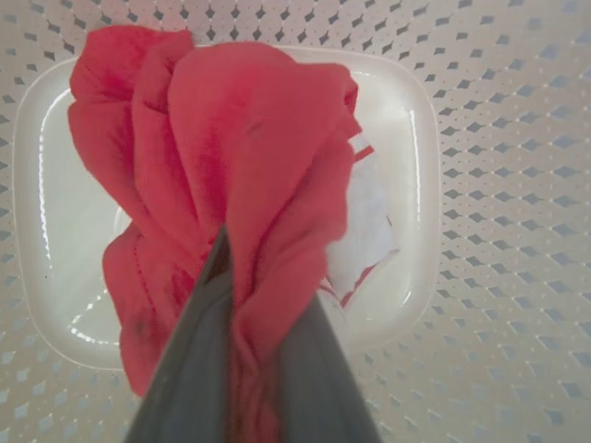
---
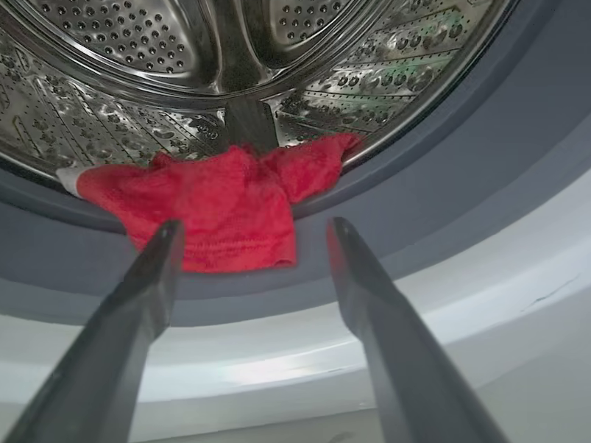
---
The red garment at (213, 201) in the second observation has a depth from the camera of 7.9 inches.
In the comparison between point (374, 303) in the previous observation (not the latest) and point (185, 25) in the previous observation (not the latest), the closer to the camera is point (185, 25) in the previous observation (not the latest).
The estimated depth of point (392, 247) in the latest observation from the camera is 7.8 inches.
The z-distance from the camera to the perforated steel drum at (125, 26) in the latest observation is 17.2 inches.
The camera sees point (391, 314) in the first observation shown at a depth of 10.3 inches.
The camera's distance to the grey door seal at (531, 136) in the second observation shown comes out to 6.3 inches.
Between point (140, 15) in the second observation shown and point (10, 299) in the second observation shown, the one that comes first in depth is point (10, 299) in the second observation shown.
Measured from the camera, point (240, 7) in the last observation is 17.7 inches away.
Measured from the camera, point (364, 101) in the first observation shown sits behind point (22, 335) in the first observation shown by 2.1 inches.
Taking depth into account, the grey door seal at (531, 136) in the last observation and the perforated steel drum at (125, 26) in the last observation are 18.7 inches apart.
